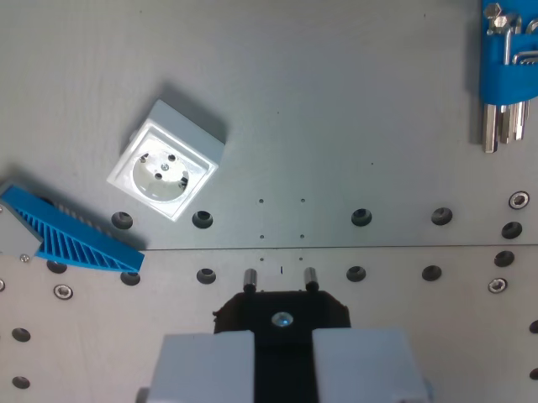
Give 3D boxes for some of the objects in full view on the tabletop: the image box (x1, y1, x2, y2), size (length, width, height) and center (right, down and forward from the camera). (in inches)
white power socket: [107, 100, 224, 221]; [2.4, 2.3, 2.0]; [-3.0, -1.3, 15.5] in

